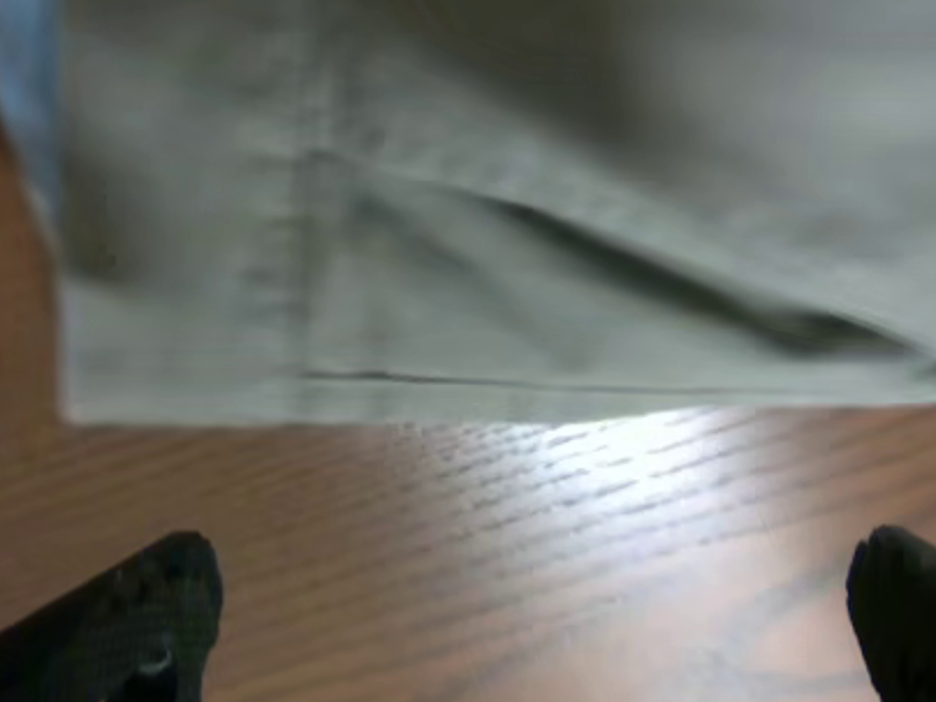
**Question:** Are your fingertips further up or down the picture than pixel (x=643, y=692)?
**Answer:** up

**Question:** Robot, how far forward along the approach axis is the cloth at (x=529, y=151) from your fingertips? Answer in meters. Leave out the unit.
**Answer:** 0.066

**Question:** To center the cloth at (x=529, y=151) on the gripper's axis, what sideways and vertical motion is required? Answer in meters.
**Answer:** left: 0.001; up: 0.036

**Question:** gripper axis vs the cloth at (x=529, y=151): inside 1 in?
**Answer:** no

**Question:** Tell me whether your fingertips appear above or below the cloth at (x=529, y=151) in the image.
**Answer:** below

